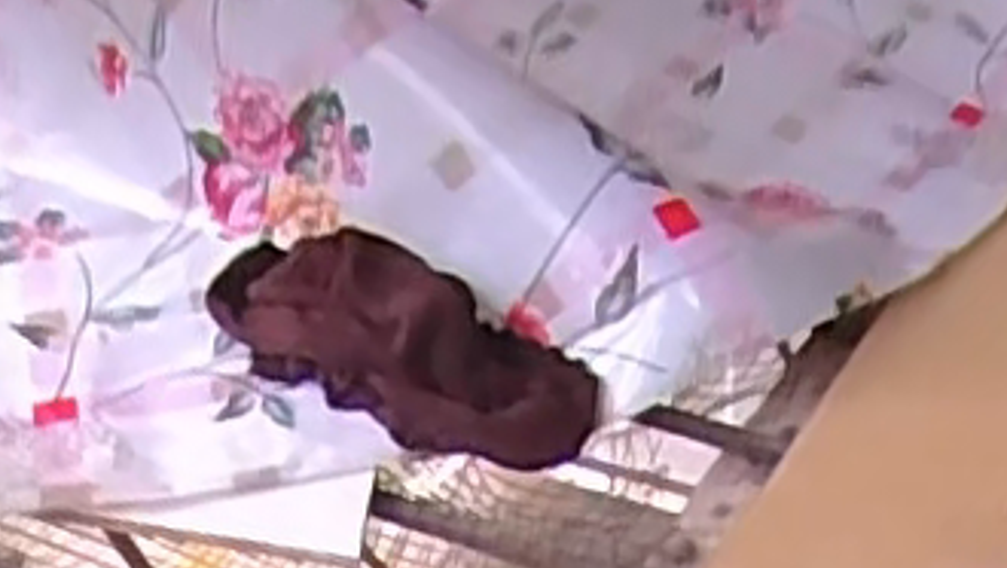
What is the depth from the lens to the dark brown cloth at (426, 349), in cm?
75.5
